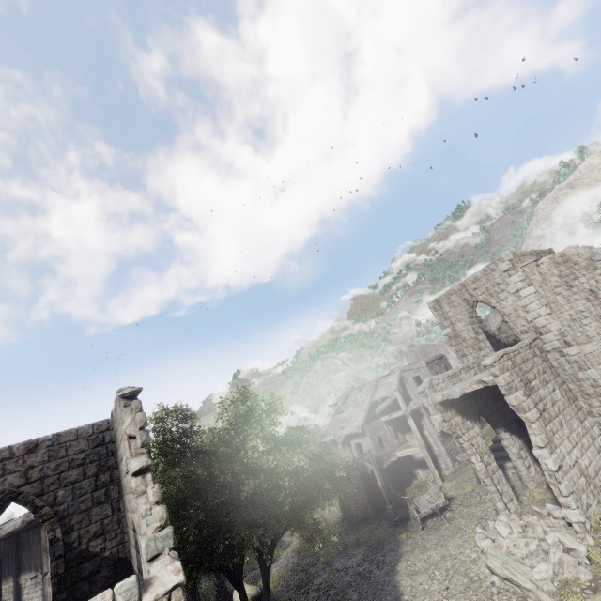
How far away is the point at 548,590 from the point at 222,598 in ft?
61.9

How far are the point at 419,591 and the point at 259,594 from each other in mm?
10931

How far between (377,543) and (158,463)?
13877 mm

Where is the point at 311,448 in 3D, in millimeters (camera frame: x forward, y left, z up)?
(14695, -528, -7233)

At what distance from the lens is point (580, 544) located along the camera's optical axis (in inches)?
407

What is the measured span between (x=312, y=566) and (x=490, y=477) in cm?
1301

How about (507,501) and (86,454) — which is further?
(507,501)

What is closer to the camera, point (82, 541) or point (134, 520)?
point (134, 520)

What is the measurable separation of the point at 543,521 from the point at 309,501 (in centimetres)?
936

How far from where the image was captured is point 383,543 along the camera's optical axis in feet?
57.3

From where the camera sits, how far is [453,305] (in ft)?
63.8

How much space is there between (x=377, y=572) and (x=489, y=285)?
645 inches

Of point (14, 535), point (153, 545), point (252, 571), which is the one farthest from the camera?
point (252, 571)

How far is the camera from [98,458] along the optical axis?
9719 mm

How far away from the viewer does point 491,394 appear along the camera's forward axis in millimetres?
17016

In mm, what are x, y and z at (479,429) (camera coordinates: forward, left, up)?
(15266, -9088, -6559)

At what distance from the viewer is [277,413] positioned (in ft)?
46.8

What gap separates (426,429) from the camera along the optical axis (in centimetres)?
2461

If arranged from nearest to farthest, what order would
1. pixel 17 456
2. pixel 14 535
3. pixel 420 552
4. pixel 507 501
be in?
pixel 17 456 < pixel 507 501 < pixel 420 552 < pixel 14 535

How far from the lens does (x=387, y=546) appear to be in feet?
56.3

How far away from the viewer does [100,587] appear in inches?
331

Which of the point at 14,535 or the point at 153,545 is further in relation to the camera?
the point at 14,535

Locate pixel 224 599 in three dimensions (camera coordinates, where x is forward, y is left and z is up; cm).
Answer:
(1925, 484, -1916)
